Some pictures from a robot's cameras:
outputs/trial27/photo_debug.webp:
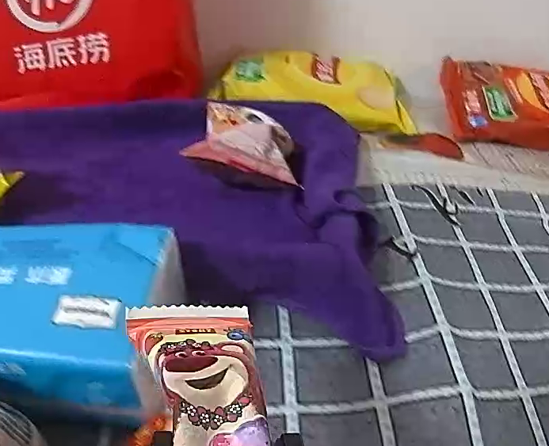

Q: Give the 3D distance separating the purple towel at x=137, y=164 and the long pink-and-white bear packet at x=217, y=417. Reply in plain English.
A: The distance of the purple towel at x=137, y=164 from the long pink-and-white bear packet at x=217, y=417 is about 31.0 cm.
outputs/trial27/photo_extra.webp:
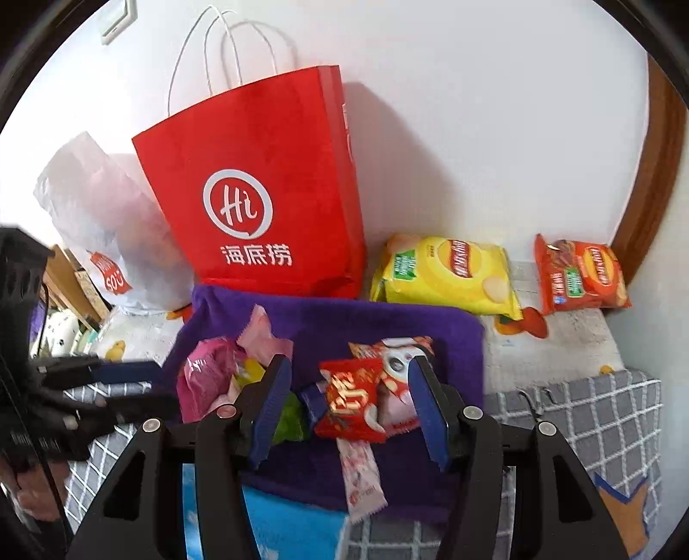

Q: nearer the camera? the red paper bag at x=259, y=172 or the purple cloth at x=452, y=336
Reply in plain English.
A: Between the red paper bag at x=259, y=172 and the purple cloth at x=452, y=336, the one more in the foreground is the red paper bag.
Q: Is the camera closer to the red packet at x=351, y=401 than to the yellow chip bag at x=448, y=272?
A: yes
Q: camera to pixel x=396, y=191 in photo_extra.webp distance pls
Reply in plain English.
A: The range from the camera to pixel x=396, y=191 in photo_extra.webp is 32.3 cm.
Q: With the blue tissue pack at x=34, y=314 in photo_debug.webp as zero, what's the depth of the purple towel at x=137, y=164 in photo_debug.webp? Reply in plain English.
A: The purple towel at x=137, y=164 in photo_debug.webp is more remote from the camera than the blue tissue pack at x=34, y=314 in photo_debug.webp by 20.5 cm.
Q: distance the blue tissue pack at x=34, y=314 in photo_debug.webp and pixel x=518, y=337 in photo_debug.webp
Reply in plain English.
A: The Euclidean distance from the blue tissue pack at x=34, y=314 in photo_debug.webp to pixel x=518, y=337 in photo_debug.webp measures 24.7 cm.
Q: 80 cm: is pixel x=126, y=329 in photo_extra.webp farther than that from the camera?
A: no
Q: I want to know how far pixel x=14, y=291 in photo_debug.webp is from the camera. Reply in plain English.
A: Looking through the camera, pixel x=14, y=291 in photo_debug.webp is about 18.8 cm away.
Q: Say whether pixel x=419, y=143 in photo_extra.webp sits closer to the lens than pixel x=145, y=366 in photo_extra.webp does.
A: no
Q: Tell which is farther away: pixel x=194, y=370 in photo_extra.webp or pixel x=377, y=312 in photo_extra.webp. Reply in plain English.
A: Measured from the camera, the farther of pixel x=194, y=370 in photo_extra.webp and pixel x=377, y=312 in photo_extra.webp is pixel x=377, y=312 in photo_extra.webp.
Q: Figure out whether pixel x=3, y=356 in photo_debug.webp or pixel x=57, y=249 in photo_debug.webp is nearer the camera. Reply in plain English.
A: Weighing pixel x=57, y=249 in photo_debug.webp against pixel x=3, y=356 in photo_debug.webp for camera distance, the nearer is pixel x=3, y=356 in photo_debug.webp.
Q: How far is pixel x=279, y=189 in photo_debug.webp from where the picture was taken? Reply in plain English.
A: The distance from the camera to pixel x=279, y=189 in photo_debug.webp is 34.0 cm.
